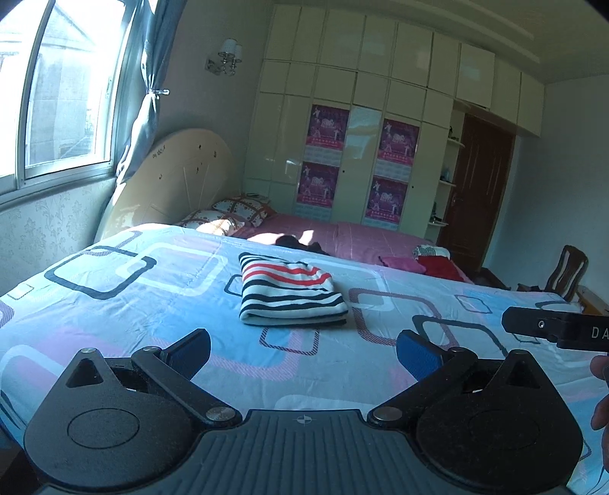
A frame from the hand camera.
Input: Estimate depth: the striped sweater near (289, 291).
Output: 0.61m
Input: Distance from camera: which is greater, the surface at (282, 158) or the bed near (114, 305)?
Output: the surface at (282, 158)
Input: What is the depth value of the surface at (434, 53)?
Output: 2.17m
Input: Would you say the surface at (375, 54) lies more than 1.5m from where the camera is?
Output: yes
Input: Quick one: the surface at (511, 209) nearer the lens than the surface at (284, 319)?
Output: no
